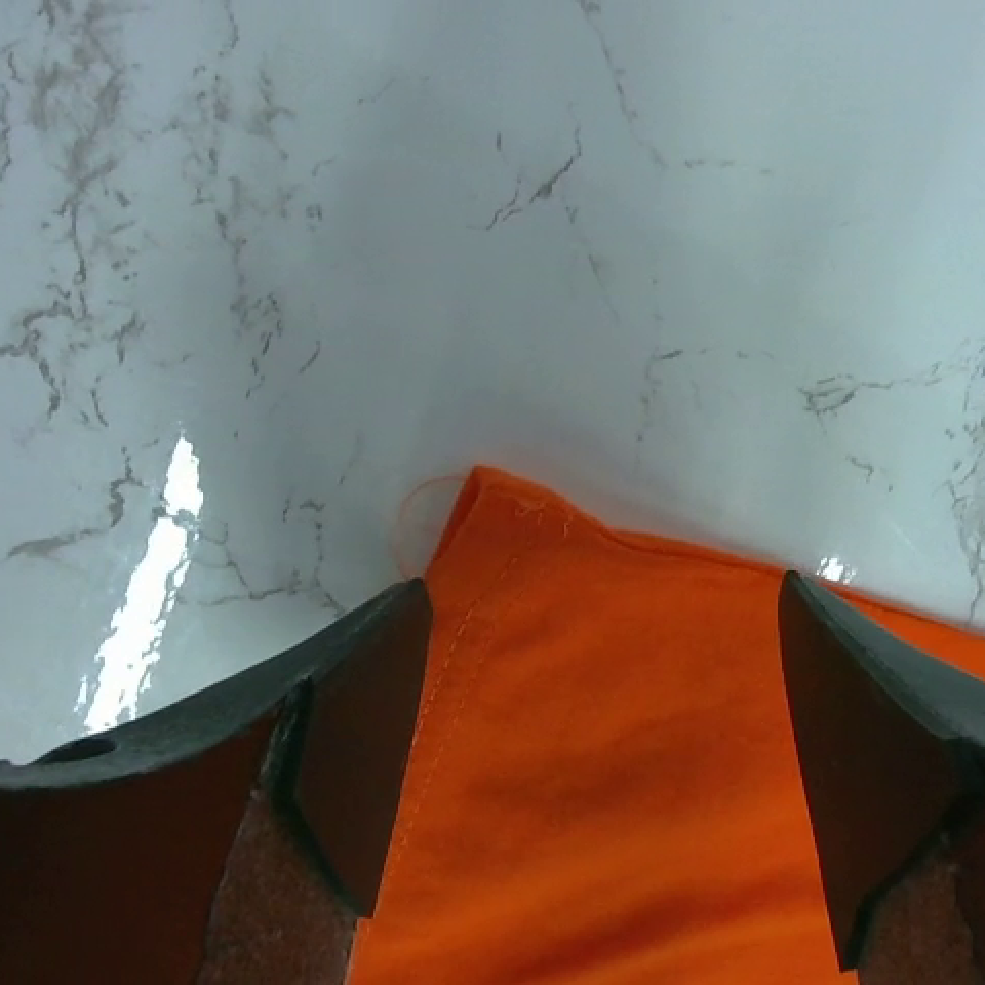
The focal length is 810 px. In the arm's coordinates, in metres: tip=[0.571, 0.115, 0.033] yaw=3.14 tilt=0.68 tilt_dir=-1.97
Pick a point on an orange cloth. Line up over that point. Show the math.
Orange cloth: pixel (604, 819)
Spot straight below the gripper: (581, 573)
Gap right in the image ≈ 0.005 m
Gap up in the image ≈ -0.061 m
Image right, in the arm's axes = (cos(yaw), sin(yaw)) = (cos(3.14), sin(3.14)) = (-1.000, 0.002)
Image up, in the arm's axes = (-sin(yaw), cos(yaw)) = (-0.002, -1.000)
Move = gap right × image right + gap up × image up = 0.005 × (-1.000, 0.002) + (-0.061) × (-0.002, -1.000) = (-0.005, 0.061) m
Goal = tip + move = (0.571, 0.115) + (-0.005, 0.061) = (0.566, 0.176) m
Distance to move = √((-0.005)² + 0.061²) = 0.061 m
Lined up to begin with (within 0.02 m)? 0.061 ≥ 0.02, so no
